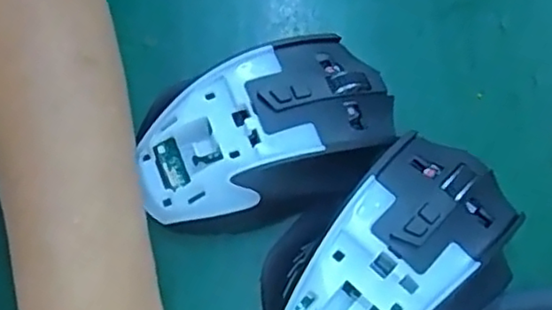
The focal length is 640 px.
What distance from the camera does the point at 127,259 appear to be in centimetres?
23.8

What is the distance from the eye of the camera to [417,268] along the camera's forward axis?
0.790 ft

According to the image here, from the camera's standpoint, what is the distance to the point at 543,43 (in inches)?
12.60

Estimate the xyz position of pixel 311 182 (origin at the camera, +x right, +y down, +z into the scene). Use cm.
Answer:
(1.4, 1.1, 26.5)

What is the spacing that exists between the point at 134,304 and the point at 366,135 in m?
0.118

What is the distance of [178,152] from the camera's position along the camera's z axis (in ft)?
0.924

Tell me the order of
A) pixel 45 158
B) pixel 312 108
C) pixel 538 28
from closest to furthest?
pixel 45 158 → pixel 312 108 → pixel 538 28

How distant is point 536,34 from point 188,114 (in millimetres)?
181

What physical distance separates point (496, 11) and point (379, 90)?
0.091 metres

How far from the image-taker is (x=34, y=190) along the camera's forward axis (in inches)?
9.33

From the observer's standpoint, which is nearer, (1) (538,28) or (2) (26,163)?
(2) (26,163)

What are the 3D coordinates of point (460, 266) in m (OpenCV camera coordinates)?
(0.069, 0.042, 0.245)

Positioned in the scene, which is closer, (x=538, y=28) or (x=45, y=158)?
(x=45, y=158)

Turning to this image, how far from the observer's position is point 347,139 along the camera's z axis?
10.67 inches

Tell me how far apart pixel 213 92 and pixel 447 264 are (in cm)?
11.5

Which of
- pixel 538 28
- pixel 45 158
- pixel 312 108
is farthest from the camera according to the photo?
pixel 538 28

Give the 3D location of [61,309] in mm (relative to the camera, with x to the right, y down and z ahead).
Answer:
(-74, 53, 221)

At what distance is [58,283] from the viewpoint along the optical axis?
0.733 ft

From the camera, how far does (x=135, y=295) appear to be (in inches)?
9.20

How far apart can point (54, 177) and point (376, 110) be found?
0.137 m

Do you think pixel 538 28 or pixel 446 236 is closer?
pixel 446 236

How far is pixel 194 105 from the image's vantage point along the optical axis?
26.7 centimetres
